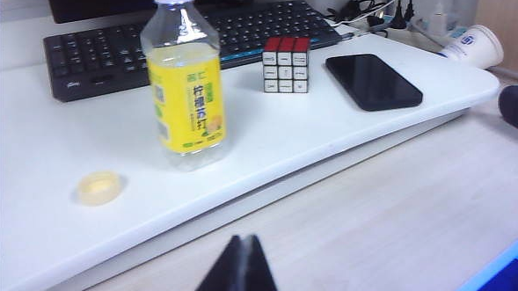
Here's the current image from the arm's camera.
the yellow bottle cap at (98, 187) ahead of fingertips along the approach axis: 7.4 inches
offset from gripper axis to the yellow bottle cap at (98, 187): 5.9 inches left; 6.1 inches down
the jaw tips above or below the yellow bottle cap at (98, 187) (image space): below
